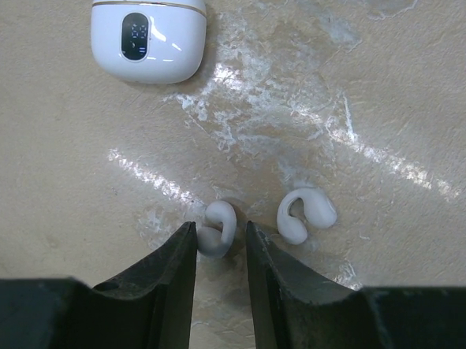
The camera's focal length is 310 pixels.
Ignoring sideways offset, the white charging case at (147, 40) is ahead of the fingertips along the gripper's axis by 5.1 centimeters.
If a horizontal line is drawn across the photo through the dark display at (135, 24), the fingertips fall below it.
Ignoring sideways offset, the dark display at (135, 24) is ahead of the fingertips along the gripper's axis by 5.7 centimeters.
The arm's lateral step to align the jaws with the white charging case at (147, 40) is 3.1 centimeters left.
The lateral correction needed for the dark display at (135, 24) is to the left.
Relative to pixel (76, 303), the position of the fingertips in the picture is higher.
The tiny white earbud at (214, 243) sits 0.9 centimeters from the gripper's fingertips.
